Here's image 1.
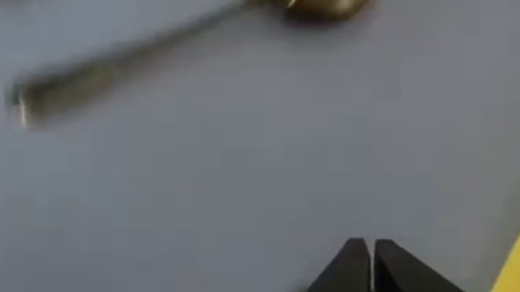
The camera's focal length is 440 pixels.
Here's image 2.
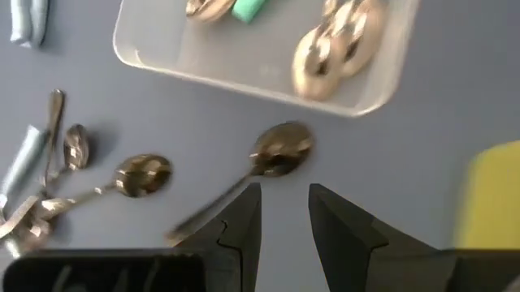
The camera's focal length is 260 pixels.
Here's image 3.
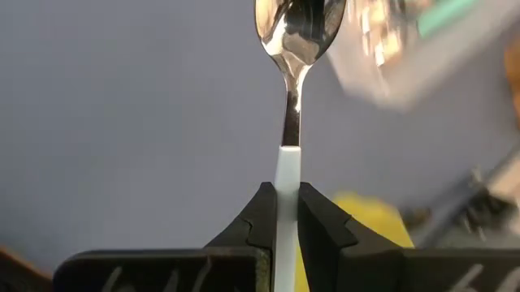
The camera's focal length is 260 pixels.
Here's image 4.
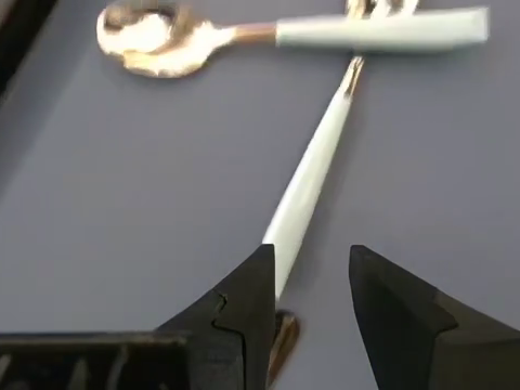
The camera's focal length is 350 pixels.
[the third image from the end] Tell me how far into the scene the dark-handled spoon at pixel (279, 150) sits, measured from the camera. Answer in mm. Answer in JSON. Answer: {"result_mm": 220}
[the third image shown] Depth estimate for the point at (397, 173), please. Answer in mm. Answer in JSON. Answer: {"result_mm": 337}
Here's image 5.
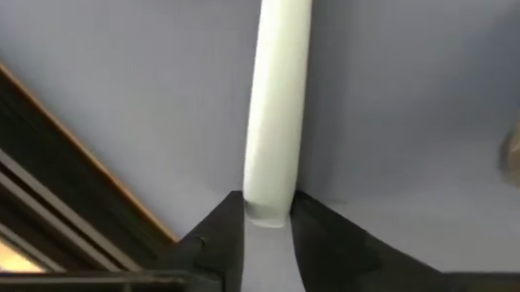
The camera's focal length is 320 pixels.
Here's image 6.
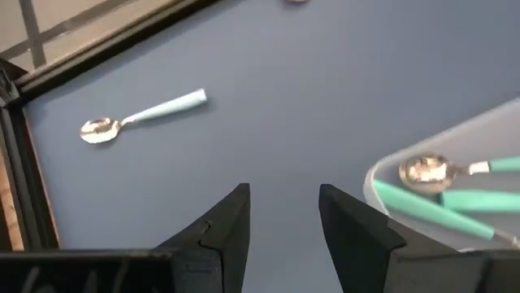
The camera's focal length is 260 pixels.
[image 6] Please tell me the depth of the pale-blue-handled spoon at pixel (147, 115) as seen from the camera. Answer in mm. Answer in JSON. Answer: {"result_mm": 310}
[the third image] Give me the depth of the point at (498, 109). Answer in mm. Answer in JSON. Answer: {"result_mm": 378}
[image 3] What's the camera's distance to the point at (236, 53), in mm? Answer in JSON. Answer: {"result_mm": 230}
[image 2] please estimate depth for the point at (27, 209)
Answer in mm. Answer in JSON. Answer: {"result_mm": 287}
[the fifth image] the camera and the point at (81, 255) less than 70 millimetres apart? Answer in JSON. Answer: {"result": false}
